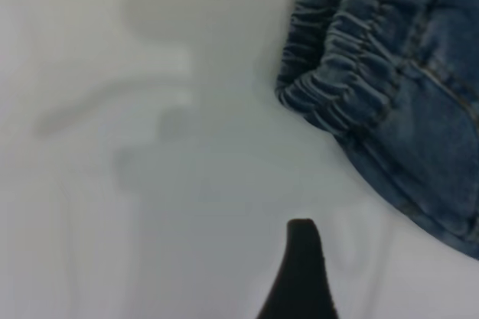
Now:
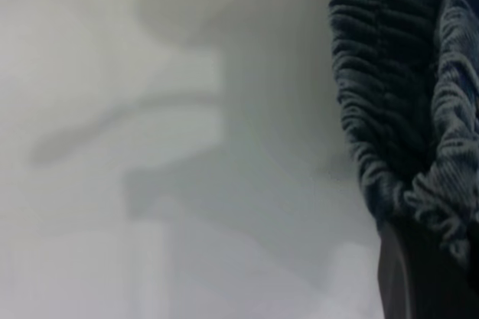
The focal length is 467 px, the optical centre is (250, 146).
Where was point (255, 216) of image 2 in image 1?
[230, 83]
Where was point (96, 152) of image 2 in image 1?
[101, 19]
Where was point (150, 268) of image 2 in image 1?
[141, 122]
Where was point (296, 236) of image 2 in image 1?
[263, 102]
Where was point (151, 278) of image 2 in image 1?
[142, 129]
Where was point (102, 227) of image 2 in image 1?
[102, 84]
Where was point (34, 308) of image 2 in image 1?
[41, 150]
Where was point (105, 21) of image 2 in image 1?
out of view
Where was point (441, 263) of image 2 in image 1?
on the gripper
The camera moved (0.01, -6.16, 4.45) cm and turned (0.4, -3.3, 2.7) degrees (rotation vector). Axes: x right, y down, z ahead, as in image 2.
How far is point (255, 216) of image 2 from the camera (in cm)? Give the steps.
In image 1: (230, 83)
Lens distortion: small
With the camera's turn undone = (230, 83) rotated by (-0.4, 3.3, -2.7) degrees = (254, 87)
Shift in y = 87 - 216 = -129 px
Pixels from centre = 87 - 146 = -59 px
Depth = (focal length * move down - pixels from centre * move ahead) / shift = (467 * (-6.16) - (-59) * 4.45) / (-129) = (-2876.72 - (-262.55)) / (-129) = -2614.17 / (-129) = 20.3 cm
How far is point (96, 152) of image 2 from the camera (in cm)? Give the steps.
In image 1: (101, 19)
Lens distortion: small
With the camera's turn undone = (101, 19) rotated by (-0.4, 3.3, -2.7) degrees = (125, 31)
Shift in y = 31 - 152 = -121 px
Pixels from centre = 31 - 146 = -115 px
Depth = (focal length * move down - pixels from centre * move ahead) / shift = (467 * (-6.16) - (-115) * 4.45) / (-121) = (-2876.72 - (-511.75)) / (-121) = -2364.97 / (-121) = 19.5 cm
